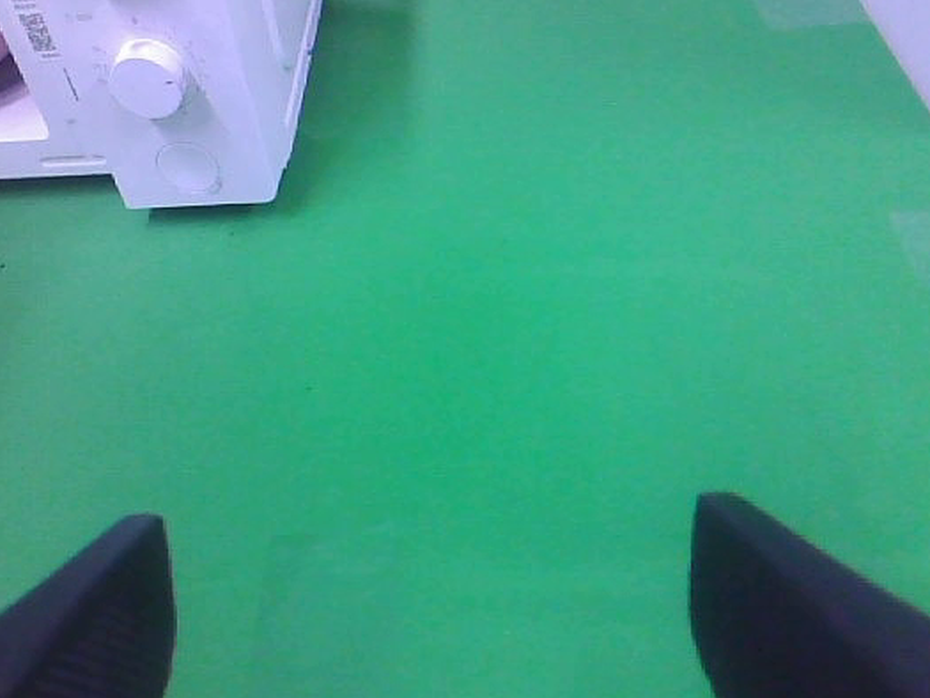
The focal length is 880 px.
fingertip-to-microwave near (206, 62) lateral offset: 10.4 cm left
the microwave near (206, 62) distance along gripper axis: 37.7 cm
